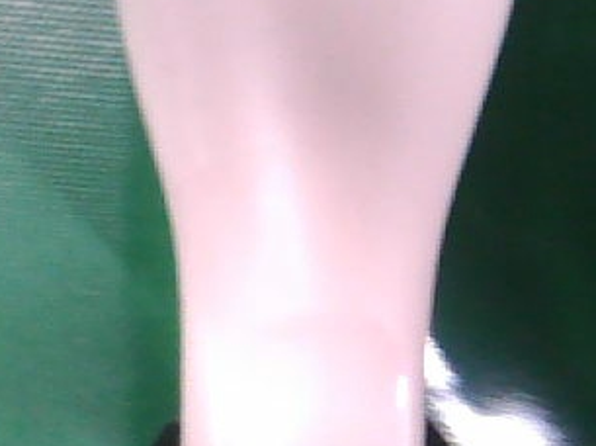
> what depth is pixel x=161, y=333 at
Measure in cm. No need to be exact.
16 centimeters
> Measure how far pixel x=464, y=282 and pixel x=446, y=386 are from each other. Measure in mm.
20 millimeters
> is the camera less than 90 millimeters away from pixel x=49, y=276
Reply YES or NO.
NO
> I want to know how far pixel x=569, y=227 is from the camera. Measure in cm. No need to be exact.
16 centimeters
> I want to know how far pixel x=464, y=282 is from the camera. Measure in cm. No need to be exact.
16 centimeters
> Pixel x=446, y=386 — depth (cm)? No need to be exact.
17 centimeters
